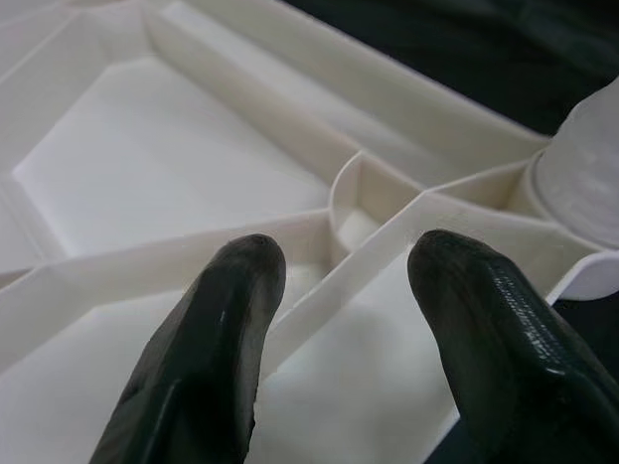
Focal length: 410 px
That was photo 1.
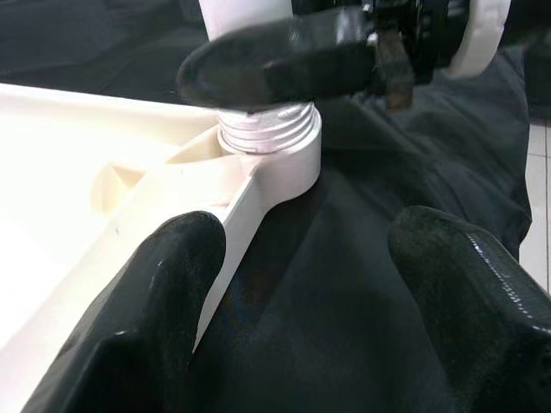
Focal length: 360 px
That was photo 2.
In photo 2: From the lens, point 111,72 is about 12.9 inches away.
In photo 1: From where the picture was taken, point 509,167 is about 6.1 inches away.
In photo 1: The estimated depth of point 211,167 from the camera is 7.5 inches.
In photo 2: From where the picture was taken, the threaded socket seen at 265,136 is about 6.5 inches away.
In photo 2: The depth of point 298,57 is 4.4 inches.
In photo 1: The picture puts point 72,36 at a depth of 8.5 inches.
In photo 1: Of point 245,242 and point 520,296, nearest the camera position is point 520,296.
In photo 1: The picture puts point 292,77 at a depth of 9.1 inches.
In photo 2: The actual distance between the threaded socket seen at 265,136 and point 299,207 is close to 2.1 inches.
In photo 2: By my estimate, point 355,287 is 6.5 inches from the camera.
